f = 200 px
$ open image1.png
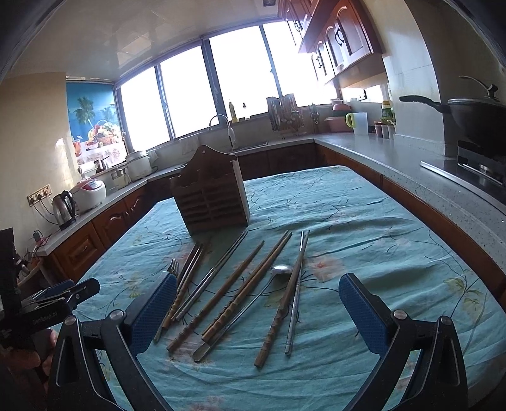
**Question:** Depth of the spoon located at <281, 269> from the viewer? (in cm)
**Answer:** 25.2

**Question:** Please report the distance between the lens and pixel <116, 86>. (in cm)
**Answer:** 164.6

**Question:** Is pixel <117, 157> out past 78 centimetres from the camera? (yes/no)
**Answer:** yes

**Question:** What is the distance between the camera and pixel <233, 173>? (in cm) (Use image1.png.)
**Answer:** 36.4

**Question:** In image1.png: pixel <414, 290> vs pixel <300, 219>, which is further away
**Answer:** pixel <300, 219>

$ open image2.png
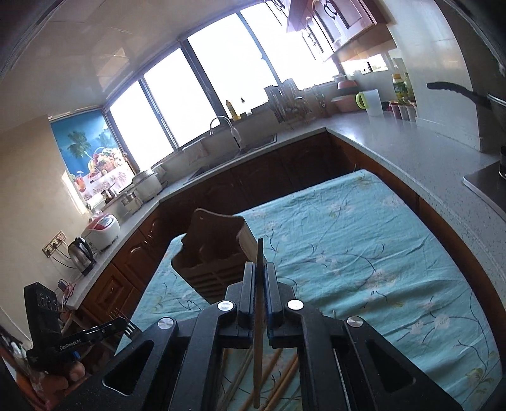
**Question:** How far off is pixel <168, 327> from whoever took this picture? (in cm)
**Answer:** 6.5

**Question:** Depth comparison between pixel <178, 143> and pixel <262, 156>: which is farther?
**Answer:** pixel <178, 143>

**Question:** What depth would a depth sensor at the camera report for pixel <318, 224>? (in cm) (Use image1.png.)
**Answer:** 34.6

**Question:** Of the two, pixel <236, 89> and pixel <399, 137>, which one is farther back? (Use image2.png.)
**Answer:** pixel <236, 89>

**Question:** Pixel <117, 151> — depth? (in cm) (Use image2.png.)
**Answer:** 186.5

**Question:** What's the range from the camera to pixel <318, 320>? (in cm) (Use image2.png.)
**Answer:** 6.9

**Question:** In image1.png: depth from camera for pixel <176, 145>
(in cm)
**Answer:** 186.8

